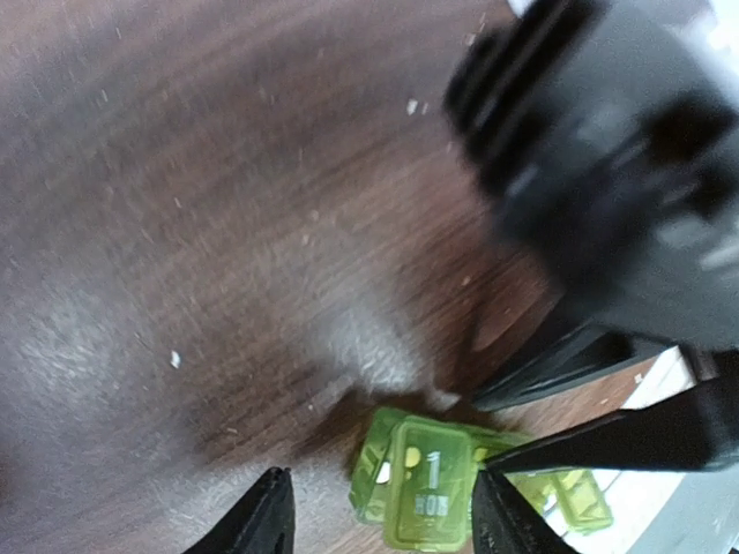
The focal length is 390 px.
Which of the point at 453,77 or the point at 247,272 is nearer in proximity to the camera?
the point at 247,272

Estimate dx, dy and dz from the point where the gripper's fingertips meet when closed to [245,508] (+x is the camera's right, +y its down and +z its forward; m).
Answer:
(-0.030, -0.006, -0.023)

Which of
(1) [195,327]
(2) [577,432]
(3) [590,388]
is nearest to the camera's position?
(2) [577,432]

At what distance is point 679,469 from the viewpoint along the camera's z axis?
62 millimetres

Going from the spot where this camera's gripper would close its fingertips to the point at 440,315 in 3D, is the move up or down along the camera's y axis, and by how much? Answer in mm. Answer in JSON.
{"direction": "up", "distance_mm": 43}

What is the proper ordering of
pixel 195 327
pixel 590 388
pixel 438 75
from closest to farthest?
1. pixel 195 327
2. pixel 438 75
3. pixel 590 388

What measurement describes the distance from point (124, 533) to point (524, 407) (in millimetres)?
173

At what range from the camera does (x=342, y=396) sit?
131 mm

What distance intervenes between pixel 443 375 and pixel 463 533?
59mm

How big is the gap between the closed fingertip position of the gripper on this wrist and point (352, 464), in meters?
0.043

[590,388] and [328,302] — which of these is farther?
[590,388]

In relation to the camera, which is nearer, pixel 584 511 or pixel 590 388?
pixel 584 511

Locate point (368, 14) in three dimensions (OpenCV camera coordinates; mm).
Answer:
(-4, -109, 128)

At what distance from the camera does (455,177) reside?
142 mm

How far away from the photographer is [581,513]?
4.07 inches

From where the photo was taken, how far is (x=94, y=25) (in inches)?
3.70

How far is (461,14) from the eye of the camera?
141 mm

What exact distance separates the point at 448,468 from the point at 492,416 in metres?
0.048

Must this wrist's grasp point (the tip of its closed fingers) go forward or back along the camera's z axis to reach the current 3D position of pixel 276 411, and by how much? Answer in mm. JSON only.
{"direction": "forward", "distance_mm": 30}

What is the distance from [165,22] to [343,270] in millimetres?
115

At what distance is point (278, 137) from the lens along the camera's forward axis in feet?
0.395

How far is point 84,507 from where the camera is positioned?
10.0 cm

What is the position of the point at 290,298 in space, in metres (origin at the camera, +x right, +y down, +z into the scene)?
(-0.029, 0.003, 0.124)

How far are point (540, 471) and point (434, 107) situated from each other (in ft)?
0.436

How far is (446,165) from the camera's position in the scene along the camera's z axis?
5.53 inches

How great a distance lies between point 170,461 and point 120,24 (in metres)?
0.158

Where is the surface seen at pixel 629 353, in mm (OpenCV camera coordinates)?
(91, 24, 120)
